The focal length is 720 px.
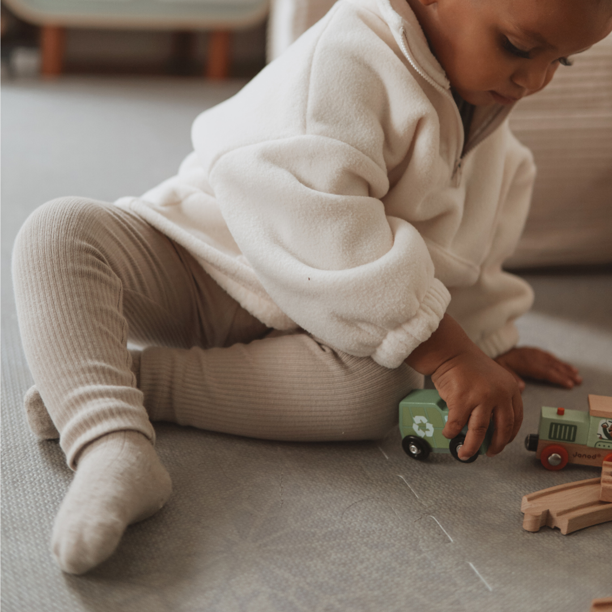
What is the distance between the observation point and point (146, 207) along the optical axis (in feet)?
2.16

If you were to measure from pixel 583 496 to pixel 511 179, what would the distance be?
0.38 metres

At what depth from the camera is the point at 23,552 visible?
0.45 m

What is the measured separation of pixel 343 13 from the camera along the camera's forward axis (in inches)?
24.7

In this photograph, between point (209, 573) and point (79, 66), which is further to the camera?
point (79, 66)

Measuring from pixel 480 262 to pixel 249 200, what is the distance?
272 mm

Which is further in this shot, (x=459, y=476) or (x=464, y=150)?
(x=464, y=150)

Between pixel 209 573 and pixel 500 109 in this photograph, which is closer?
pixel 209 573

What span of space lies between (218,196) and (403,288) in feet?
0.59

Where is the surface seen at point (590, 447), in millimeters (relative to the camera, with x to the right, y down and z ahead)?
(231, 115, 583)

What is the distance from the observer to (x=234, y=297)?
65 centimetres

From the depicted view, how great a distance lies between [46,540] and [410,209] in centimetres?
39

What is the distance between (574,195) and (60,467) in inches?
29.3

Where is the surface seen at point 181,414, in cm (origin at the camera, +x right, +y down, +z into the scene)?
(-10, 9, 60)

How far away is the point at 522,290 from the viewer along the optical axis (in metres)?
0.81

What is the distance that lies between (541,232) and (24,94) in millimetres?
1442

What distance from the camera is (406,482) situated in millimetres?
555

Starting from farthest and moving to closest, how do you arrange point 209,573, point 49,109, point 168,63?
point 168,63, point 49,109, point 209,573

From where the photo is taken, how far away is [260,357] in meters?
0.61

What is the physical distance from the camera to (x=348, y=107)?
583 mm

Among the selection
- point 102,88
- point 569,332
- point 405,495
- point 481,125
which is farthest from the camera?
point 102,88

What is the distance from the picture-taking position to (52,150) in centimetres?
139

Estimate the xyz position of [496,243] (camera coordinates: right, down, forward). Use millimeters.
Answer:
(204, -67, 771)
